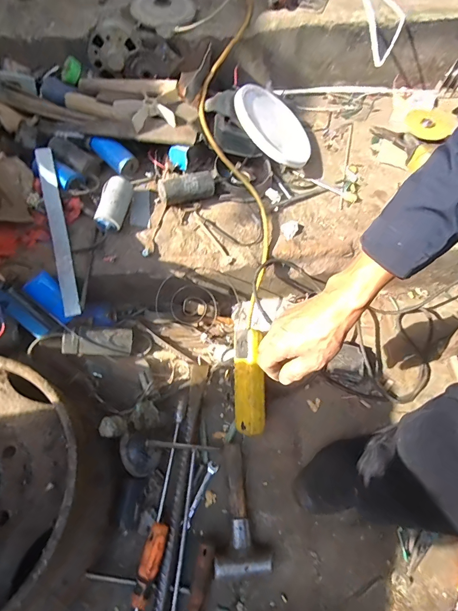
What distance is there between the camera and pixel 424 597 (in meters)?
0.577

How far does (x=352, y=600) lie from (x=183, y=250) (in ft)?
2.198

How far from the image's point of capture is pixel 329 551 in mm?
602

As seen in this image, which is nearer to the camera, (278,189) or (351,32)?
(278,189)

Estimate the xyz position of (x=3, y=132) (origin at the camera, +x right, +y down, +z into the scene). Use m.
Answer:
(-0.477, -0.366, 0.743)

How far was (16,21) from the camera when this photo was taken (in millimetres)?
795

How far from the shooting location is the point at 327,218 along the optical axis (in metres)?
0.763

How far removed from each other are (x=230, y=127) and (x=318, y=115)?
33.7 cm

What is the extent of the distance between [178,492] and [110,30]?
0.945 metres

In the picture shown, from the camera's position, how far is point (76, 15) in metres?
0.815

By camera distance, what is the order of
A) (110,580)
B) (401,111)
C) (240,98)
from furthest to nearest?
1. (401,111)
2. (240,98)
3. (110,580)

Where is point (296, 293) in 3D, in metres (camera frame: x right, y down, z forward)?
(0.159, -0.028, 0.825)

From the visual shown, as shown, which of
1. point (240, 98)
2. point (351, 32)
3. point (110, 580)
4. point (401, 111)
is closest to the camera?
point (110, 580)

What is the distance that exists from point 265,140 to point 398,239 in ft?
1.493

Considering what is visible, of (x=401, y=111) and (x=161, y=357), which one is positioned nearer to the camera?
(x=161, y=357)

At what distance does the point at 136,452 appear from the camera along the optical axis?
23.52 inches

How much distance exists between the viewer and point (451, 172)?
318 mm

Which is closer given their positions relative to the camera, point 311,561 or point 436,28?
point 311,561

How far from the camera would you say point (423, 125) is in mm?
781

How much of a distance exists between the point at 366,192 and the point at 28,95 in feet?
2.643

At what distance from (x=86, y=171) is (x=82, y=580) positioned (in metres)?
0.723

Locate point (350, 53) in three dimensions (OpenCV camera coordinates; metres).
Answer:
(0.311, -0.644, 0.900)

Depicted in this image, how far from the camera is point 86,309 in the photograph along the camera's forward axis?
67.1 cm
